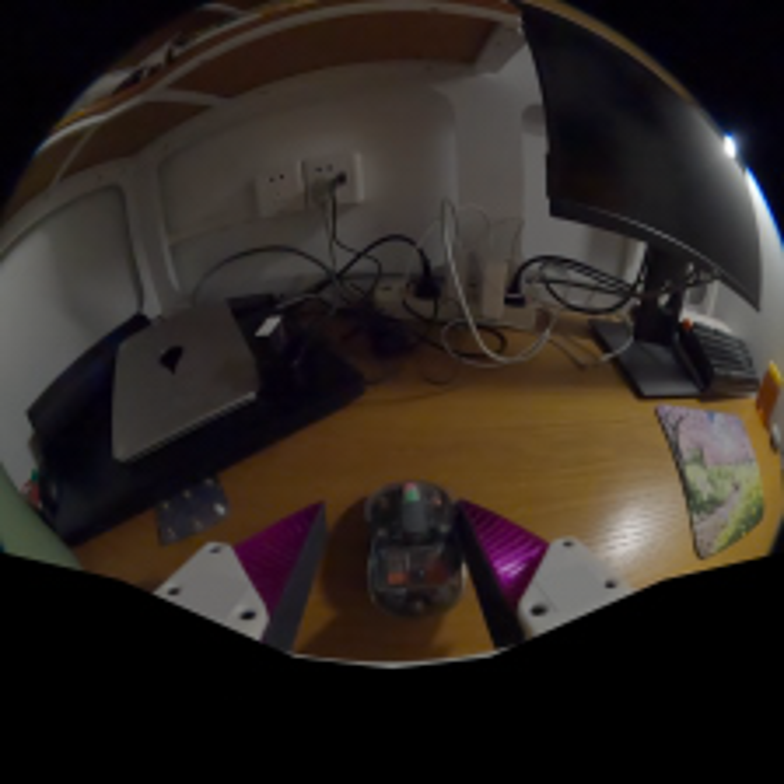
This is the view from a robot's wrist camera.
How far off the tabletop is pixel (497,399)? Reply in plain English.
Its height is 0.000 metres.
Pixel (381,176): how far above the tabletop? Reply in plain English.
It's 0.210 metres up.
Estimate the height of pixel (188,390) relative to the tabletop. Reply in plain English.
Its height is 0.046 metres.
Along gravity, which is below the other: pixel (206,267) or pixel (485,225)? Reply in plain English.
Pixel (206,267) is lower.
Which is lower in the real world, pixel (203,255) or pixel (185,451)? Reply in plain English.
It's pixel (185,451).
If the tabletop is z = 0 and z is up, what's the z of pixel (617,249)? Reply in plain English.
Its height is 0.126 metres.
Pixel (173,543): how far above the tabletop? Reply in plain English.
It's 0.000 metres up.
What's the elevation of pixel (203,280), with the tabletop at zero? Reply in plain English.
It's 0.067 metres up.
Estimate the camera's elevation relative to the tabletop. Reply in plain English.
The camera is at 0.198 metres.
